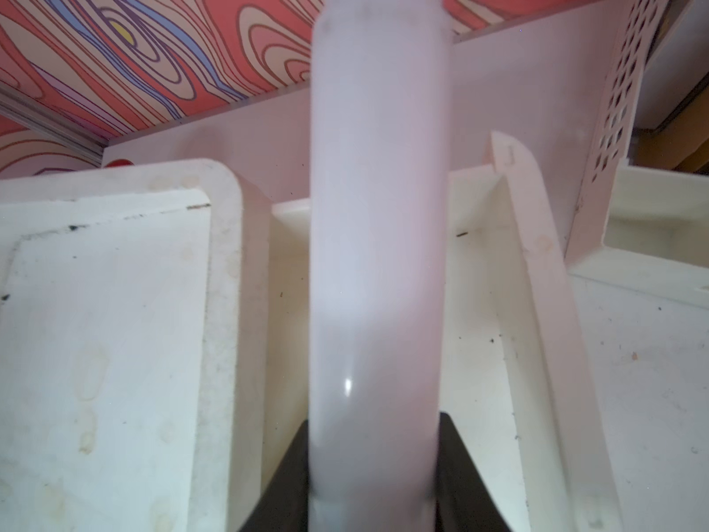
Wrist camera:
Input: Please identify which of the spot at pixel <122, 251> and the spot at pixel <353, 383> is nearest the camera.
Output: Looking at the spot at pixel <122, 251> and the spot at pixel <353, 383>, the camera sits closer to the spot at pixel <353, 383>.
Input: Which is at a greater distance from the camera, the spot at pixel <378, 177> or the spot at pixel <590, 178>?
Output: Between the spot at pixel <378, 177> and the spot at pixel <590, 178>, the more distant from the lens is the spot at pixel <590, 178>.
Input: From the camera's point of view, is the spot at pixel <632, 307> more than 5.5 inches away?
Output: yes
Input: Farther one, the spot at pixel <392, 343> or the spot at pixel <181, 397>?
Output: Of the spot at pixel <392, 343> and the spot at pixel <181, 397>, the one sitting further away is the spot at pixel <181, 397>.
Input: Let me check the distance from the spot at pixel <353, 383> to the spot at pixel <181, 397>. (Unit: inches)
Output: distance from the spot at pixel <353, 383> to the spot at pixel <181, 397> is roughly 4.3 inches
Input: What distance separates the spot at pixel <378, 177> from the spot at pixel <392, 343> (inches)?
Output: The vector from the spot at pixel <378, 177> to the spot at pixel <392, 343> has a length of 1.4 inches.
